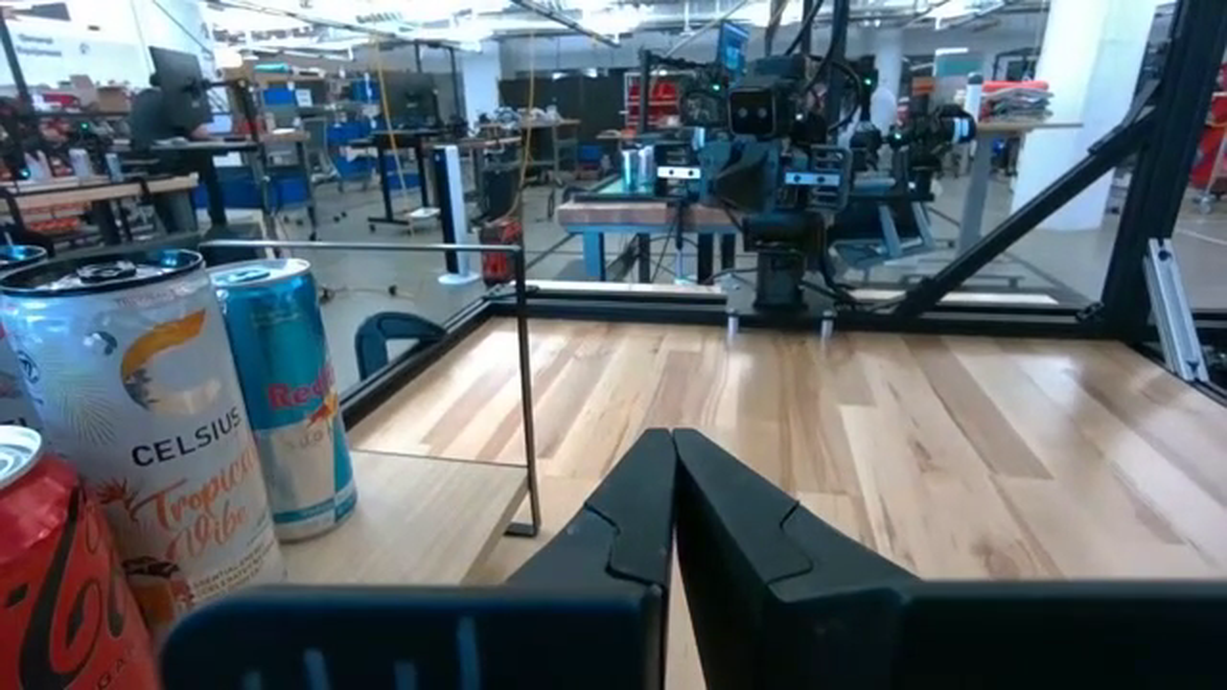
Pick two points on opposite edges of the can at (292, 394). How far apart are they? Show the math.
Physical size: about 13.9 cm
Endpoints: (258, 261), (327, 530)
Apparent size = sqrt((327 - 258)^2 + (530 - 261)^2) = 278 px
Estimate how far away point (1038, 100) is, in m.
3.560
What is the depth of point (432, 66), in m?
4.609
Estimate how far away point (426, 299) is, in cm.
386.8
